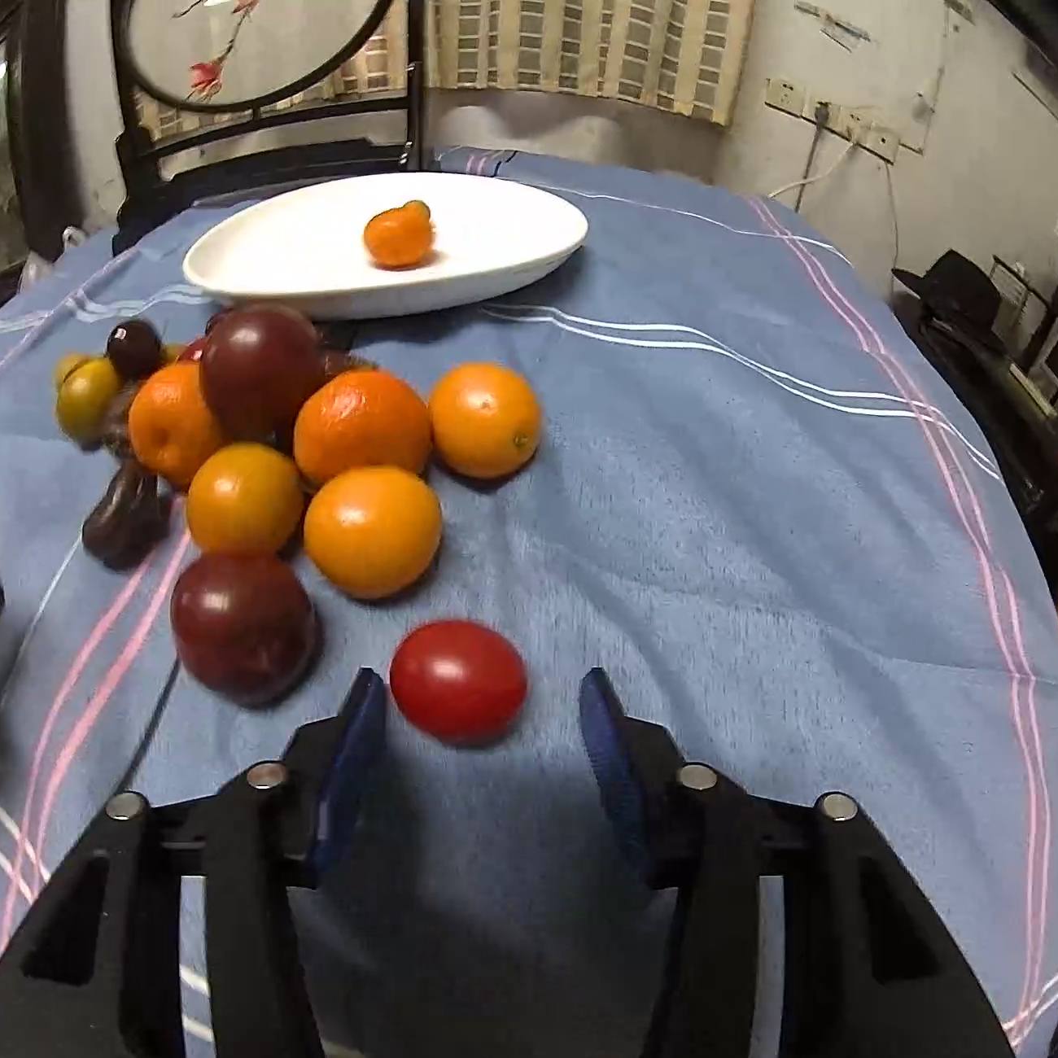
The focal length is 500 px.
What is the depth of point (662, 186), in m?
0.453
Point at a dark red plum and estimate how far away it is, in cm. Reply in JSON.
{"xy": [243, 625], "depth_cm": 10.1}
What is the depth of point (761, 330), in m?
0.247
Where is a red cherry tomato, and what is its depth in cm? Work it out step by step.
Location: (459, 680)
Endpoints: (395, 650), (520, 712)
Size in pixels = √((520 - 395)² + (712 - 650)²) = 140 px
True size ≈ 3.1 cm
Distance from the camera = focal length · true size / size in pixels = 500 · 3.1 / 140 = 11.1 cm
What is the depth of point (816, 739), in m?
0.113
